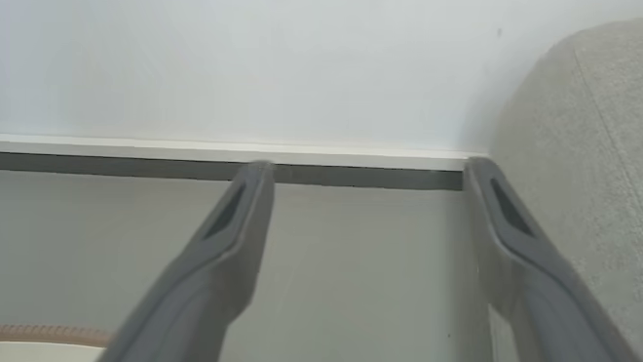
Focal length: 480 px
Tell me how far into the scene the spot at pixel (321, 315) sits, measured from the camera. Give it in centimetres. ~54.2 centimetres
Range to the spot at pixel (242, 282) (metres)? ~0.093 metres
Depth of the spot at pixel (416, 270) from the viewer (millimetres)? ~566 millimetres
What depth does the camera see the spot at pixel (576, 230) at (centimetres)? ~25.8 centimetres
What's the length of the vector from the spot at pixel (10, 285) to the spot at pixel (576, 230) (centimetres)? ~62.6 centimetres
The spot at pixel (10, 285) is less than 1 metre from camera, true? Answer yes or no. Yes
